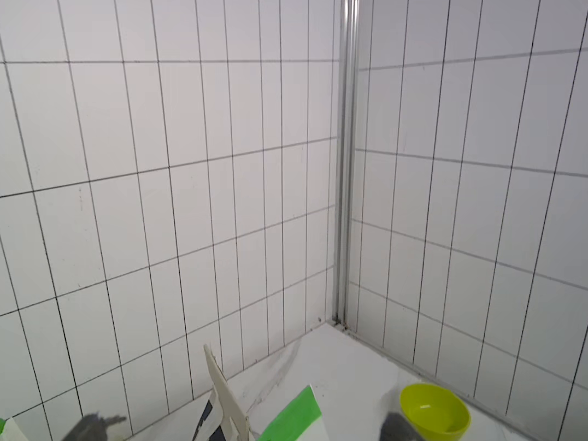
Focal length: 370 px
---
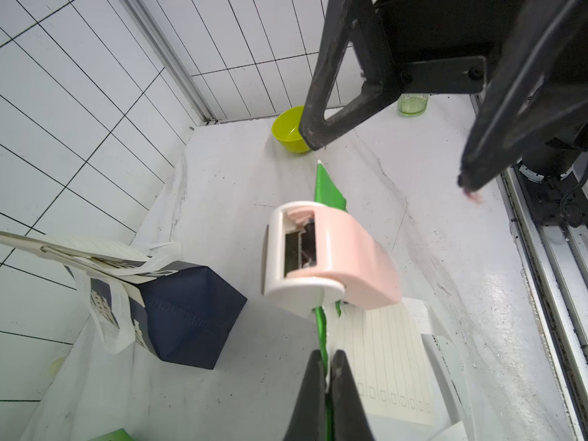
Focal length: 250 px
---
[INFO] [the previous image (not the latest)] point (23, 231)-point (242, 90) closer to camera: point (23, 231)
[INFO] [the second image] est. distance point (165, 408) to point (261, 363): 13.8 centimeters
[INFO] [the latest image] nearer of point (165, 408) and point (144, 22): point (165, 408)
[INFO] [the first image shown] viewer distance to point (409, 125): 80.5 centimeters
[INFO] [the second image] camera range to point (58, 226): 47.2 centimeters
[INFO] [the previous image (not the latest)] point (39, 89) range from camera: 45.0 centimeters
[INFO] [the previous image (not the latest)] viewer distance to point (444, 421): 71.3 centimeters
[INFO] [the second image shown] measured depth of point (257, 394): 32.4 centimeters
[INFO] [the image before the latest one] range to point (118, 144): 54.4 centimeters
